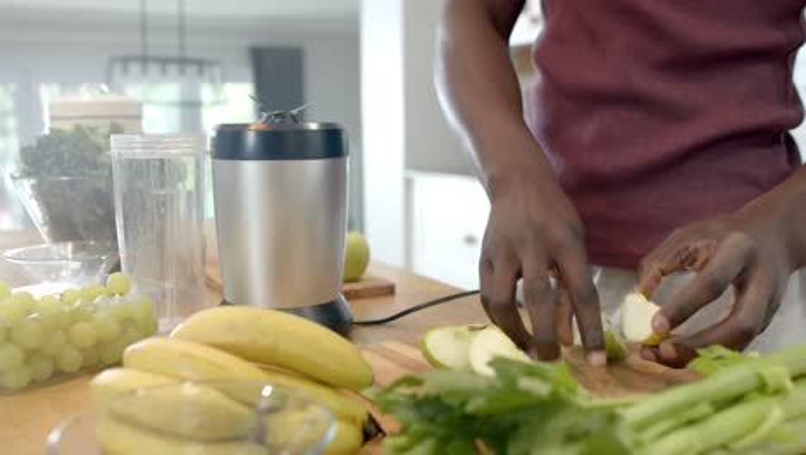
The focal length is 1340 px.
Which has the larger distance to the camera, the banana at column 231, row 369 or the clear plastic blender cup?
The clear plastic blender cup.
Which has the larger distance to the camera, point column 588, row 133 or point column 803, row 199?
Point column 588, row 133.
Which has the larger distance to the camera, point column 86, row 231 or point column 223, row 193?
Point column 86, row 231.
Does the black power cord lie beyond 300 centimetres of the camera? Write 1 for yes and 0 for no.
0
